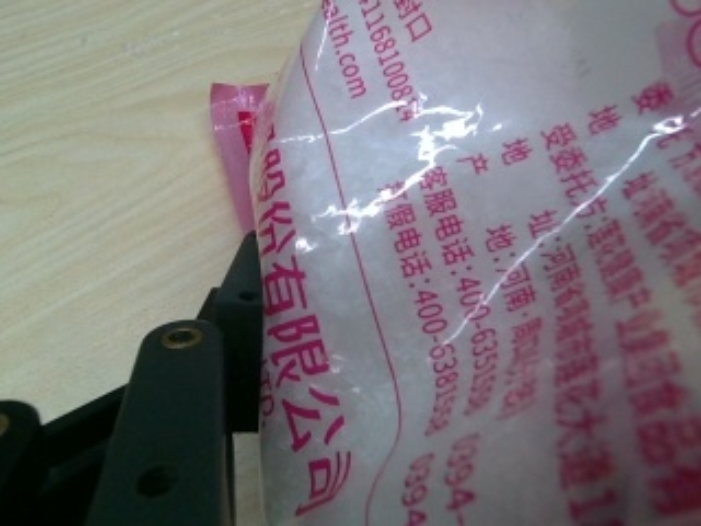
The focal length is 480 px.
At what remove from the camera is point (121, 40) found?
0.172 metres

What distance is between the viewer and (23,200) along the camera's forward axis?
13.6 centimetres

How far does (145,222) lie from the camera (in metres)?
0.133

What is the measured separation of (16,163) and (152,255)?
0.194 ft

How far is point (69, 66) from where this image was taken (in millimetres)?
166

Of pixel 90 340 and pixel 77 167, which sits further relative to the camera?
pixel 77 167

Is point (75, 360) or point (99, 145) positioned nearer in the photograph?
point (75, 360)

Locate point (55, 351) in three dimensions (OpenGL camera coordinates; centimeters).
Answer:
(-7.2, -2.2, -11.4)

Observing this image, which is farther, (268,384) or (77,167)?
(77,167)

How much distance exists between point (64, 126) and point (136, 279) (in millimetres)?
67

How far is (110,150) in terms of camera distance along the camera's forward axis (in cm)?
14.6

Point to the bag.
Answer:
[535, 272]

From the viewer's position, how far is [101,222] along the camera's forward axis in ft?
0.435

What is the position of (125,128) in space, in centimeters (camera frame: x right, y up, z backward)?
(-7.2, 4.3, -15.0)

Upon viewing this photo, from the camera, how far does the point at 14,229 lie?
0.131m

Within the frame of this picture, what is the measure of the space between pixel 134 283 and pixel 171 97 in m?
0.070

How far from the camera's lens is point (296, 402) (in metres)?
0.080

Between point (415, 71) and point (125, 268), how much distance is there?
8.9 cm
